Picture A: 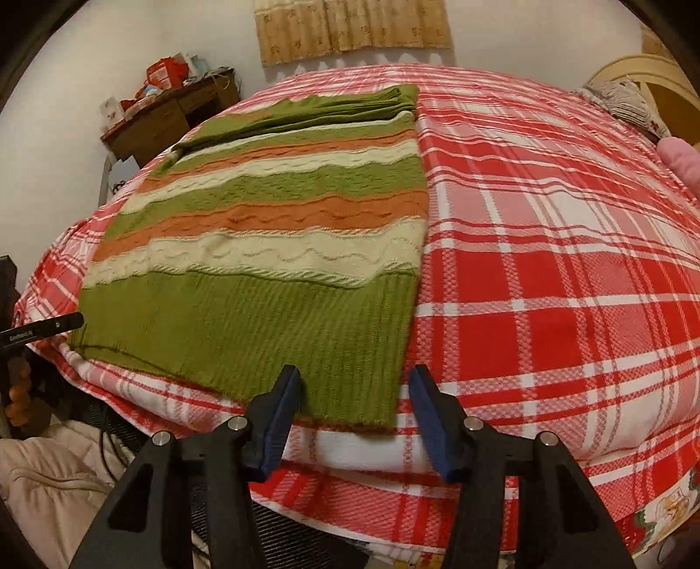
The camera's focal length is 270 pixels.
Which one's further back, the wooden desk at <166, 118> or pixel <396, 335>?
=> the wooden desk at <166, 118>
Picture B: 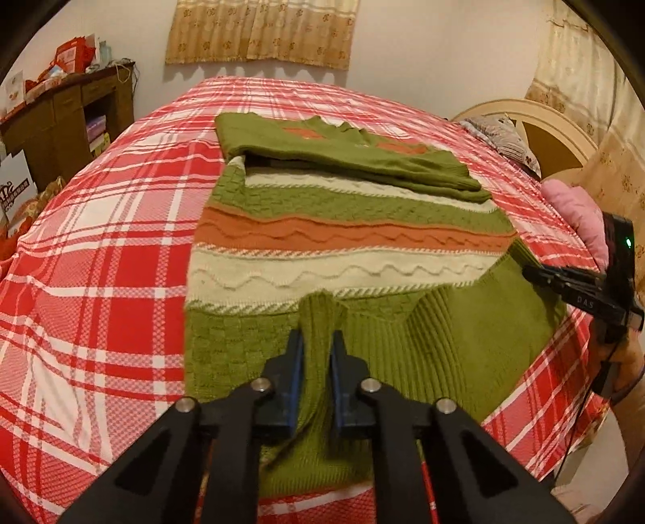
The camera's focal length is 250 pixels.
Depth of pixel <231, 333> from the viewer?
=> around 112 mm
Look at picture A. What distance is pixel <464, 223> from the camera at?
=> around 164 mm
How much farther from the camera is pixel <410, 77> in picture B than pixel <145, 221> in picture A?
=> 1353 mm
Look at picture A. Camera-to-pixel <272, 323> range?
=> around 143 mm
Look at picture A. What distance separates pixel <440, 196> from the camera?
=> around 182 mm
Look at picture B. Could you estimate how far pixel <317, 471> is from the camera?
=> around 80 mm
